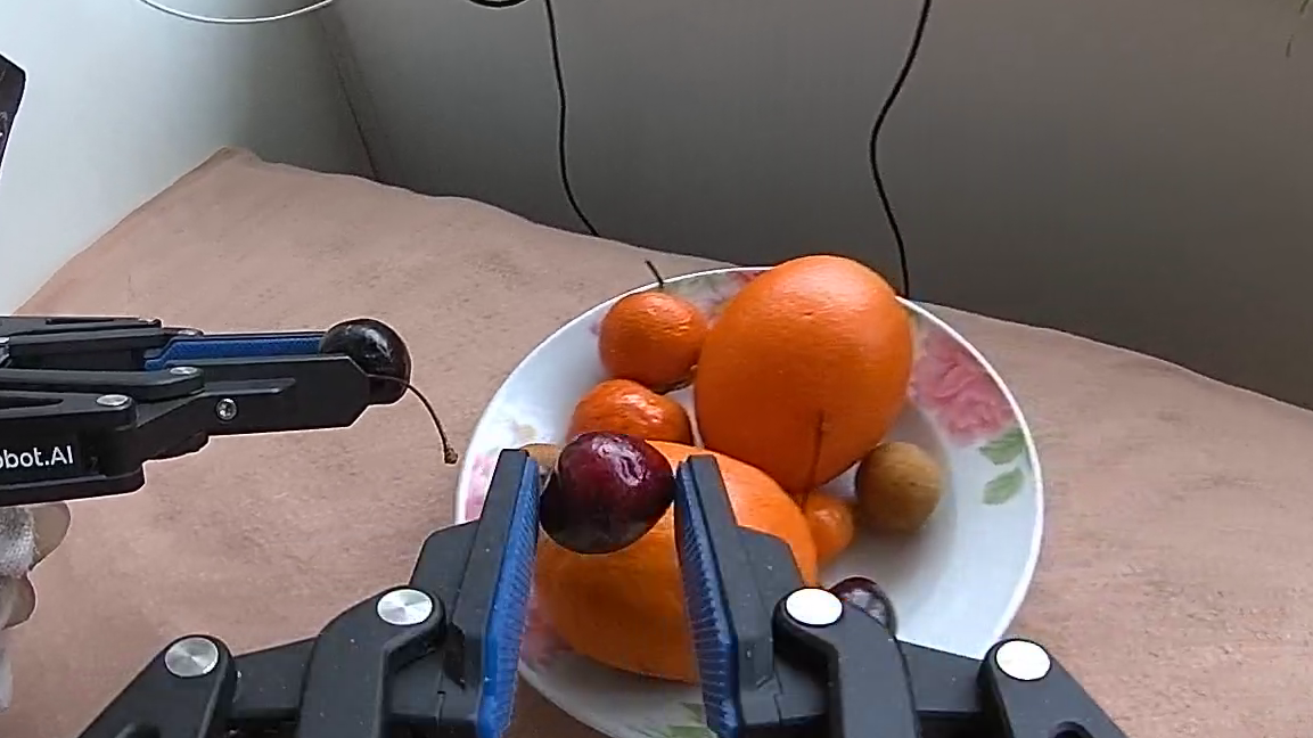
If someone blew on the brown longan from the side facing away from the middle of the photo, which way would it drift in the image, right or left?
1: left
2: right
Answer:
1
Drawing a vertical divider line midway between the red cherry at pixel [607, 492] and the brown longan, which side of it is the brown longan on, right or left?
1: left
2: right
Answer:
2
